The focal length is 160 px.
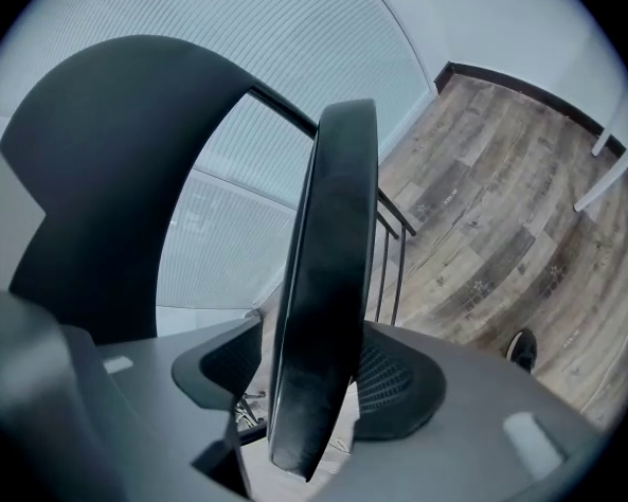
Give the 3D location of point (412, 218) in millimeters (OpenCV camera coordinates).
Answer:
(474, -151, 694)

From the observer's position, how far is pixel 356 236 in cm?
8.8

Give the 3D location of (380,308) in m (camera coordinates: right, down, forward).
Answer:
(0.328, 0.286, 0.740)

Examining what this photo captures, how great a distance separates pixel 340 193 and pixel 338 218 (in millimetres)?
17

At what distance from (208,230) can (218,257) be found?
0.216 meters

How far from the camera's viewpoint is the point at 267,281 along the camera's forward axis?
1.257 meters

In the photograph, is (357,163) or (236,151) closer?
(357,163)

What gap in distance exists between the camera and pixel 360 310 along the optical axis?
0.274 feet

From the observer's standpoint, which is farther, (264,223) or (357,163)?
(264,223)

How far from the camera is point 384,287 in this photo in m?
0.747

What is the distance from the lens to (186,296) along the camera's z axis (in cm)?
95.8

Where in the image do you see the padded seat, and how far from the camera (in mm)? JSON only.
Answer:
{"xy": [326, 282], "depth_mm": 85}

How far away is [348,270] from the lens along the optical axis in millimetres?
85

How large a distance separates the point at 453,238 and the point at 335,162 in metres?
0.741

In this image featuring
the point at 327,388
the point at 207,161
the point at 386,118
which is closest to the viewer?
the point at 327,388

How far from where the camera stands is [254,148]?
0.547 meters

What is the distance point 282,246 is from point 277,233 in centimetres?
12.2

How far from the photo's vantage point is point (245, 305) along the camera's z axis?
1.398m
